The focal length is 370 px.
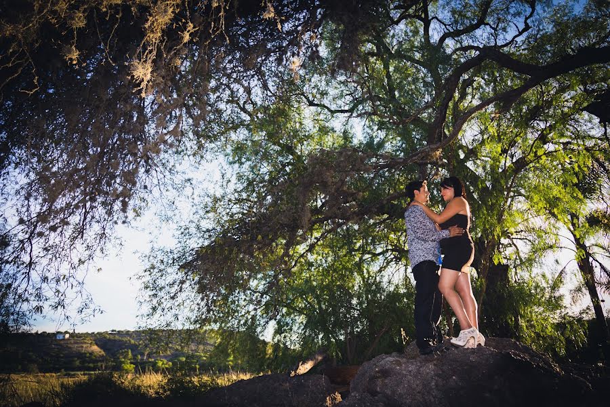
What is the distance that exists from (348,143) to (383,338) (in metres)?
4.87

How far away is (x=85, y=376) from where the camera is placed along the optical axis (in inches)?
315

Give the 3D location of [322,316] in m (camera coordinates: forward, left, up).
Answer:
(9.70, -0.45, -2.92)

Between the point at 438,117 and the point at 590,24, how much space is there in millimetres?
3025

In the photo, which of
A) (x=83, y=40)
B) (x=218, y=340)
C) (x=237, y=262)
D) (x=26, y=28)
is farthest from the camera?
(x=218, y=340)

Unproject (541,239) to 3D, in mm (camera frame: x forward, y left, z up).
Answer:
(7480, -4720, -725)

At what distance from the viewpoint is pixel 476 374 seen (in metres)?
3.39

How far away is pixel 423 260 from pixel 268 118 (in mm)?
3370

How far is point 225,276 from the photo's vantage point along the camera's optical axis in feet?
17.1

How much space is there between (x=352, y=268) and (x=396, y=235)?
1422 millimetres

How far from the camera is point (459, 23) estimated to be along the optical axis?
26.6 feet

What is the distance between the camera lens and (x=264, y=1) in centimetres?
411

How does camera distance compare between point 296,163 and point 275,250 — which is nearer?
point 275,250

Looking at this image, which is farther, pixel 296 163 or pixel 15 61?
pixel 296 163

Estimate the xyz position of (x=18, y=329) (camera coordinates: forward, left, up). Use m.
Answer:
(3.88, 2.97, -1.30)

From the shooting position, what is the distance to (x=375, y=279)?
9625 mm

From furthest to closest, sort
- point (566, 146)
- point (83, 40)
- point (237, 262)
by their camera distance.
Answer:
point (566, 146) > point (237, 262) > point (83, 40)

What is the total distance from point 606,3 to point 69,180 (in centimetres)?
840

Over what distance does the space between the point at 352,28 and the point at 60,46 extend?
3031 mm

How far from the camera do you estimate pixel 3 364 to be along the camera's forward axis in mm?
5062

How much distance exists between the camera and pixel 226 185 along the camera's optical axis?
371 inches

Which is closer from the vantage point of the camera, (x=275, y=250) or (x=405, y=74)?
(x=275, y=250)

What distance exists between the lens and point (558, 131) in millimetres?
6348
